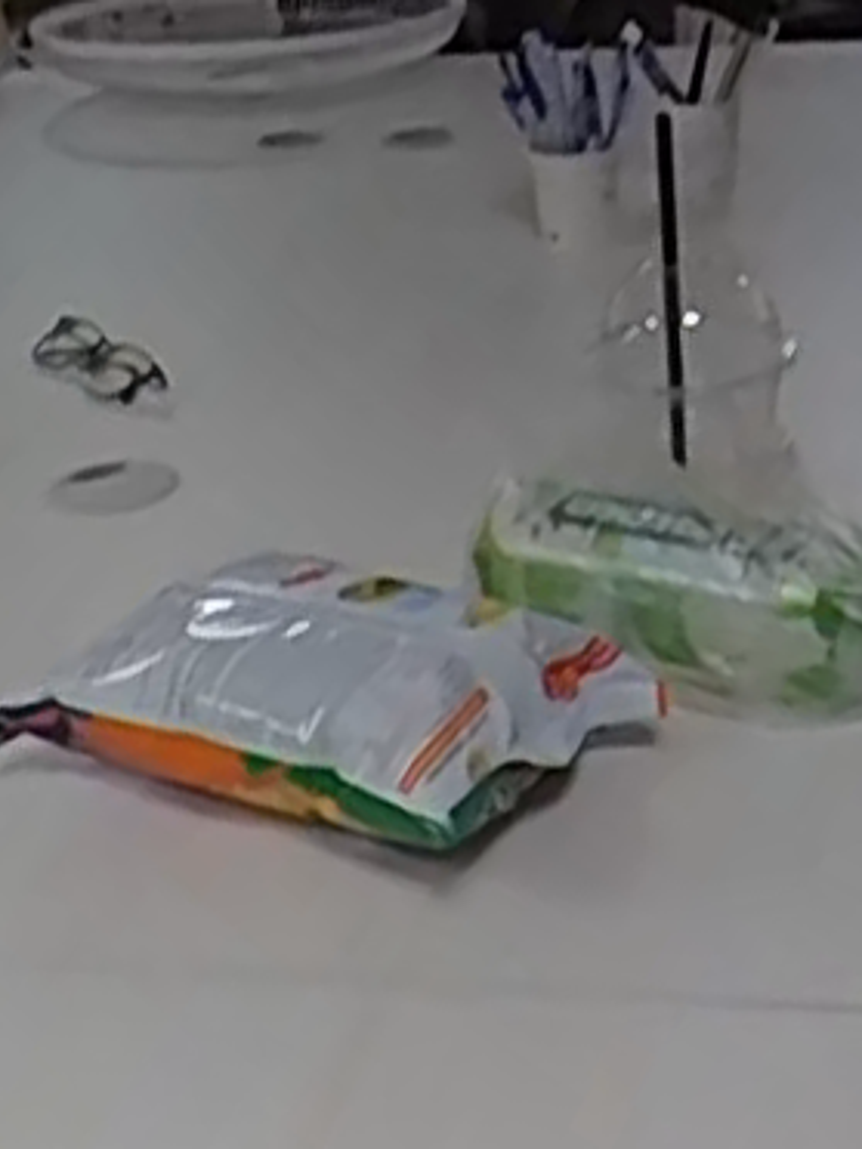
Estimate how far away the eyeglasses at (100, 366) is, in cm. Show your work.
Endpoints: (42, 333), (163, 397)
Real size ≈ 8.1 cm
Apparent size = √((163 − 42)² + (397 − 333)²) = 137 px
Focal length ≈ 1890 px
Distance = focal length × real size / apparent size = 1890 × 8.1 / 137 = 111.7 cm
